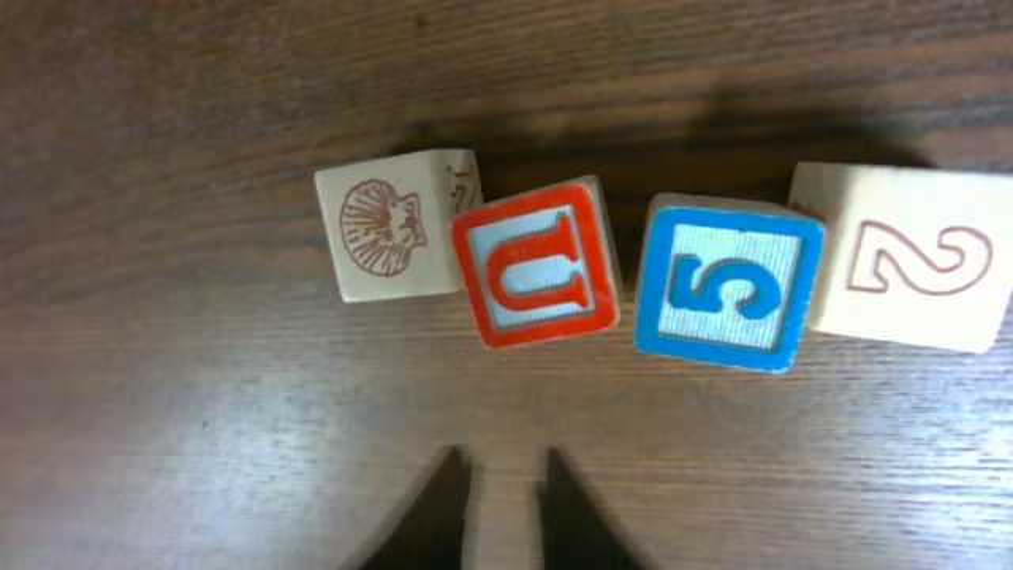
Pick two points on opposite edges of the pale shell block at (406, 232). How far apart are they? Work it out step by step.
Actual size: about 3.1 cm
Edge pixels: (393, 156), (418, 295)
Size in pixels = sqrt((418 - 393)^2 + (295 - 156)^2) = 141 px
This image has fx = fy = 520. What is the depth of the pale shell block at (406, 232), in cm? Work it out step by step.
Distance from the camera = focal length * actual size / size in pixels = 520 * 3.1 / 141 = 11.4 cm
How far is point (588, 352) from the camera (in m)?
0.138
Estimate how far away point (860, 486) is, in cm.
12.8
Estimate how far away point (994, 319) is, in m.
0.086
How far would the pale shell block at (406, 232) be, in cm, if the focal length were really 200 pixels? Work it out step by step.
Distance from the camera = focal length * actual size / size in pixels = 200 * 3.1 / 141 = 4.4 cm
